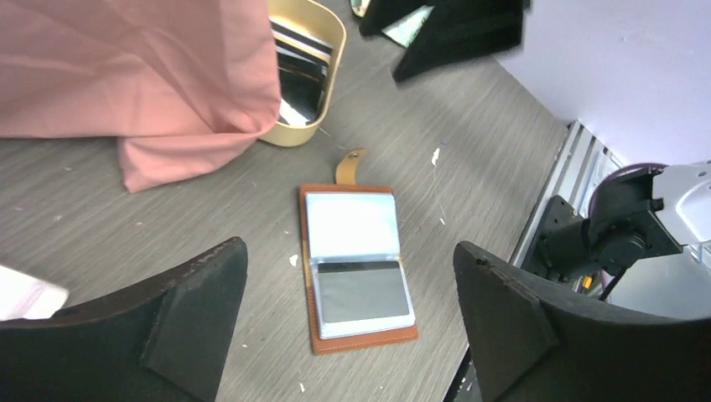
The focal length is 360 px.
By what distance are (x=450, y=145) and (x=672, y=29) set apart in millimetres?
354

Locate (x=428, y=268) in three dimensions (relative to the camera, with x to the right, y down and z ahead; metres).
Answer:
(0.078, 0.070, 0.388)

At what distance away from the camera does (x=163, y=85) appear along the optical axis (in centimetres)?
27.9

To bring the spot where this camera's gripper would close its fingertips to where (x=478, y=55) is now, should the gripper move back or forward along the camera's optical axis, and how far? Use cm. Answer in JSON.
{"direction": "forward", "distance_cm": 7.9}

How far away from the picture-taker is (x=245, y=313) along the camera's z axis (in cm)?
29.7

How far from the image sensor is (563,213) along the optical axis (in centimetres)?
50.4

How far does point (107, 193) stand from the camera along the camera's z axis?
11.46 inches

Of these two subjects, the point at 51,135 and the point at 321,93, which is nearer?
the point at 51,135

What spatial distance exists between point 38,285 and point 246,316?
0.138 m

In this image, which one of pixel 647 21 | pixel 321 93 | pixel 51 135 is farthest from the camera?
pixel 647 21

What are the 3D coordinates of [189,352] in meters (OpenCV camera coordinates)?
(-0.044, 0.040, 0.097)

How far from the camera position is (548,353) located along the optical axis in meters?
0.076

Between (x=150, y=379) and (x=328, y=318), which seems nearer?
(x=150, y=379)

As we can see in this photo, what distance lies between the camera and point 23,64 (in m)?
0.193

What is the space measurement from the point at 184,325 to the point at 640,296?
625 millimetres

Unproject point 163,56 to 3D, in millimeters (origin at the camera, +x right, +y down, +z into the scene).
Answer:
(-137, -105, 256)

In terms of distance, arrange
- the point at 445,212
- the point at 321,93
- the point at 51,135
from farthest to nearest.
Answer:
the point at 445,212 → the point at 321,93 → the point at 51,135

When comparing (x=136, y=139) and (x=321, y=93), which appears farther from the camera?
(x=321, y=93)

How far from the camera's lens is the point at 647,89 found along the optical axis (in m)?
0.557

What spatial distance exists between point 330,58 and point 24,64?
0.293 metres

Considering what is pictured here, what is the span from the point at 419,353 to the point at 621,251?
226 mm

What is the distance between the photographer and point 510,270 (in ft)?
0.340

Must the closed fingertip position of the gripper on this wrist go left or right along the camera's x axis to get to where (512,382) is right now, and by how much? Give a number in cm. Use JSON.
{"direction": "right", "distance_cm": 4.3}

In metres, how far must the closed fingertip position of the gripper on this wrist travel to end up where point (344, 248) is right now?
0.194

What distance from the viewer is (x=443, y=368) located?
349 millimetres

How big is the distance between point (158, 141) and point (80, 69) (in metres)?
0.071

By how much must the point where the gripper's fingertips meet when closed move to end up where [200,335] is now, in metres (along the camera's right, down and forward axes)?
(-0.042, 0.020, -0.047)
